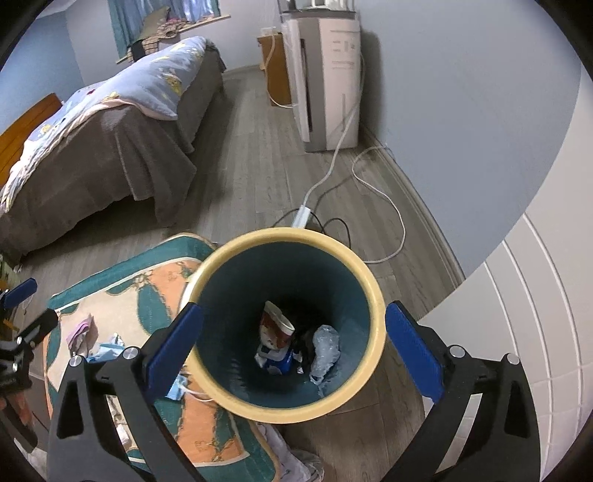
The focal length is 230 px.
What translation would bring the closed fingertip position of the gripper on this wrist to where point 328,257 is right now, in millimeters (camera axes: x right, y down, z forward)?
(48, -15, 193)

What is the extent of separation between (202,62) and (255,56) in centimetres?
169.1

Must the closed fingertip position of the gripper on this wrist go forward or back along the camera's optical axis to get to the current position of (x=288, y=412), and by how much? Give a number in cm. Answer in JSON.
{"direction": "forward", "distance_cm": 5.9}

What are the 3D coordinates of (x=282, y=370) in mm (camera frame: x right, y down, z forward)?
(-22, 245, 389)

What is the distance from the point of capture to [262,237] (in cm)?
32.8

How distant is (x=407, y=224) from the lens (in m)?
0.631

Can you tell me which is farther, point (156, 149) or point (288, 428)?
point (156, 149)

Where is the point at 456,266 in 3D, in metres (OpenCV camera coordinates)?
(0.408, 0.060, 0.461)

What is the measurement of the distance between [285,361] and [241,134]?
3.577ft

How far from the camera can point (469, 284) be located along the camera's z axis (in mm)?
236

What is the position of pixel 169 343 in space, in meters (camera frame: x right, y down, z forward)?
(-0.048, 0.040, 0.074)

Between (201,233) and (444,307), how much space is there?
69.4 cm

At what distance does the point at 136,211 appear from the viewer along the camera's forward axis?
32.51 inches

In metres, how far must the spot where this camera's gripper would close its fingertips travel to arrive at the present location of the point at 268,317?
0.326

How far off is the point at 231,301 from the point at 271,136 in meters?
0.901

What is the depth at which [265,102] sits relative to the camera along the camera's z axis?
1.364m

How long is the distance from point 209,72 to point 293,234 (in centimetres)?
161.9

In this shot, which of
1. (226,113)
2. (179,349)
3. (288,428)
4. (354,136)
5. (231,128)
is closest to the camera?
(179,349)

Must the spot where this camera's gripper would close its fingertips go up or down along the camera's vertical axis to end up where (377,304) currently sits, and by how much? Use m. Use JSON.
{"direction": "down", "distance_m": 0.039}

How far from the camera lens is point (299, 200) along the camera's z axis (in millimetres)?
744

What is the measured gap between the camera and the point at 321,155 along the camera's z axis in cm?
88.5

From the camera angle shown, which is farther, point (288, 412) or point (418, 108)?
point (418, 108)

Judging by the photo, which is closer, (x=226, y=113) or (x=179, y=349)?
(x=179, y=349)

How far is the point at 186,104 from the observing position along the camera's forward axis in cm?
83.9

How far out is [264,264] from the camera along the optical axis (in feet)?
1.181

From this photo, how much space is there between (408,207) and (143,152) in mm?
849

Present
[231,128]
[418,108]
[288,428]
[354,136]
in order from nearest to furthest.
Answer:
[288,428]
[418,108]
[354,136]
[231,128]
